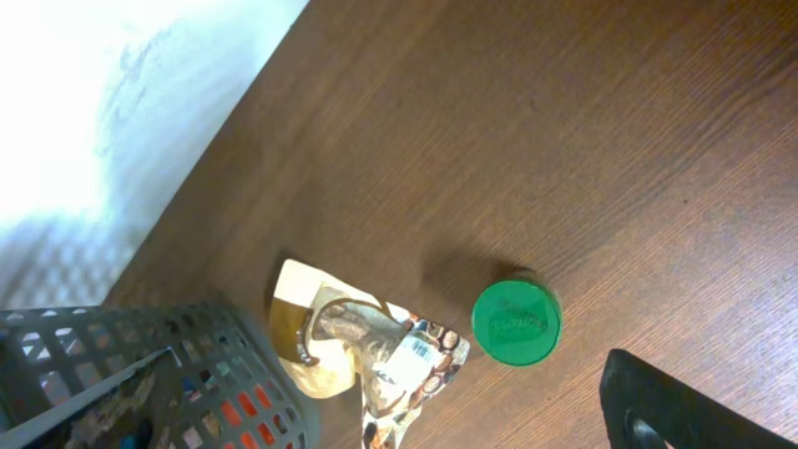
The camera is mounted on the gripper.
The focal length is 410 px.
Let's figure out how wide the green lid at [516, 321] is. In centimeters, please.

Around 6.6 cm

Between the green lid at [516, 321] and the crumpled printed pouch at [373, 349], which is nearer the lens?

The green lid

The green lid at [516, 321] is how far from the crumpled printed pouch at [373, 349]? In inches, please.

Around 6.0 in

